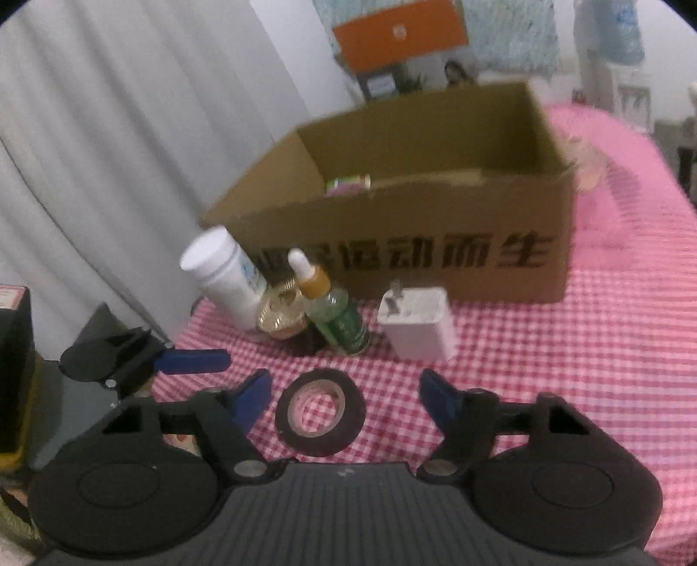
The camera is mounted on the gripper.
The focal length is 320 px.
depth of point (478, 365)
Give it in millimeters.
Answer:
197
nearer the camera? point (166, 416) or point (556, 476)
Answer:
point (556, 476)
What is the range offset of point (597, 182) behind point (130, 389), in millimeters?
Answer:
95
